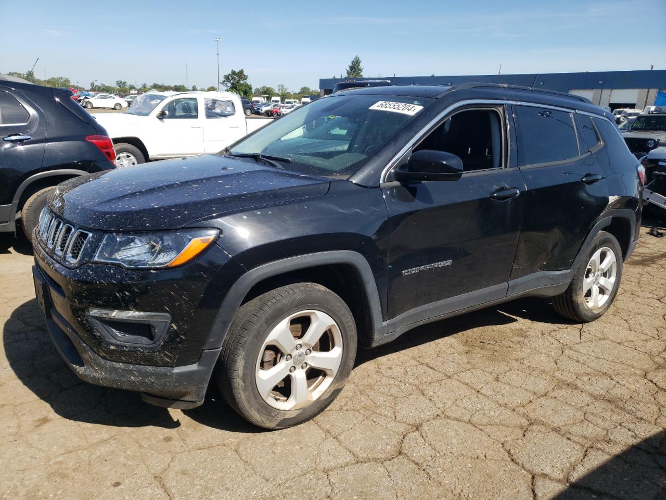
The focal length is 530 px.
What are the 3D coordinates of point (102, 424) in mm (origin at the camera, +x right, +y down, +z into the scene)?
(-1220, 923, 2816)

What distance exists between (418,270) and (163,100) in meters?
9.47

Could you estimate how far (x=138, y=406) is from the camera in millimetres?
3004

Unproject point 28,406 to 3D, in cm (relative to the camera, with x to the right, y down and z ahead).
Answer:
(-168, 86, 292)

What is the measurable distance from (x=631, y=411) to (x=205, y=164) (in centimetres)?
305

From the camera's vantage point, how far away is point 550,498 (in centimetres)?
246

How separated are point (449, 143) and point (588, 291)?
1.82 meters

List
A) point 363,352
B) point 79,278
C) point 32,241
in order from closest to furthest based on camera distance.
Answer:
1. point 79,278
2. point 32,241
3. point 363,352

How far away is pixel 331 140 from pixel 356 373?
60.9 inches

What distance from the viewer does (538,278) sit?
3.89 m

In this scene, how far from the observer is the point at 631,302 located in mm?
5105

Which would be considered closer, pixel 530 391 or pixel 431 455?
pixel 431 455

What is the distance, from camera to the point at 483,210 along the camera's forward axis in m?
3.38

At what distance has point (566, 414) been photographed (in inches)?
124

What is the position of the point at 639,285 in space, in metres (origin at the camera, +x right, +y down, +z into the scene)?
(3.25, 0.38, 5.62)

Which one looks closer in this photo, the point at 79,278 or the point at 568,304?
the point at 79,278

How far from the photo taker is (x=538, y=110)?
3908 mm

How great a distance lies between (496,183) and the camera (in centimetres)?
348

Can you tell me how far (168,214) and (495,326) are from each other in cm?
300

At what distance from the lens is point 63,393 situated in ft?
10.1

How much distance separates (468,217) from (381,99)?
1.02 meters

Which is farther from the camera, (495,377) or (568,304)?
(568,304)

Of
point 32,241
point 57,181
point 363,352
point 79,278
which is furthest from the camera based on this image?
point 57,181
